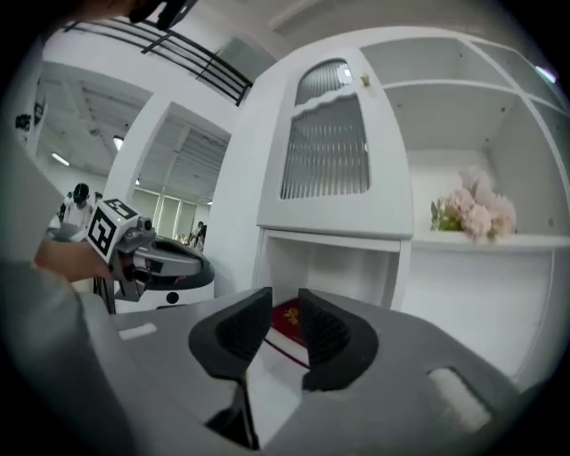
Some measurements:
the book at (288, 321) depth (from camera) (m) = 0.27
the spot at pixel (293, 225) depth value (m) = 0.25
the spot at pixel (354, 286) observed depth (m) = 0.38
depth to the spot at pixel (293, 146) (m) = 0.29
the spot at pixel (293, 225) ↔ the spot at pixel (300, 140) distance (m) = 0.20
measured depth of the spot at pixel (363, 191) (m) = 0.18
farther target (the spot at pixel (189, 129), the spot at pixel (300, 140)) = spot at pixel (189, 129)
